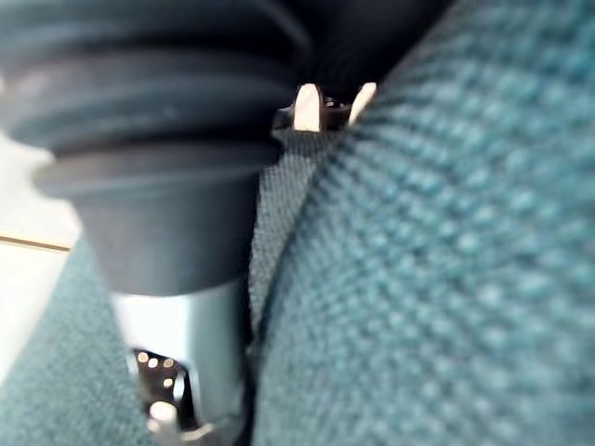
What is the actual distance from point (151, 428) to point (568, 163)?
0.138 meters

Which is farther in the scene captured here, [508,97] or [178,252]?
[178,252]

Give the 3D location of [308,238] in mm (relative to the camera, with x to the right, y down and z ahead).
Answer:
(5, 1, 77)

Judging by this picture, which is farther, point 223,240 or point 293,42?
point 223,240

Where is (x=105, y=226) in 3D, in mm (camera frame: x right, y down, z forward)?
(-46, -2, 70)

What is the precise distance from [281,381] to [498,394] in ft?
0.188

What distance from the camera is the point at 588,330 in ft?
0.118

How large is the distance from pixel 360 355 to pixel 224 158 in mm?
58

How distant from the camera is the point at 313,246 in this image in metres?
0.077

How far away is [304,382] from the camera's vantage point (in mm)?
77

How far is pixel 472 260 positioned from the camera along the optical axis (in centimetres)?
5.2

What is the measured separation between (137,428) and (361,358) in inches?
3.94

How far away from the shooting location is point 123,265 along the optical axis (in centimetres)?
7.5

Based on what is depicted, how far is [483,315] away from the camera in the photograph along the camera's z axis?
0.064 meters

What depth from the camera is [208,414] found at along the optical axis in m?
0.092

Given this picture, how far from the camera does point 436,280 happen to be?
0.236 feet

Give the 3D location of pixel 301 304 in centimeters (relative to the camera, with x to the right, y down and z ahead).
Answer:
(0.4, 2.1, 8.4)

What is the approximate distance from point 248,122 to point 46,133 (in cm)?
4.3

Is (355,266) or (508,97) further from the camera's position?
(355,266)

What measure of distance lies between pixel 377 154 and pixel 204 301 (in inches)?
2.47

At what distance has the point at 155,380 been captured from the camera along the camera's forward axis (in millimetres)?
87
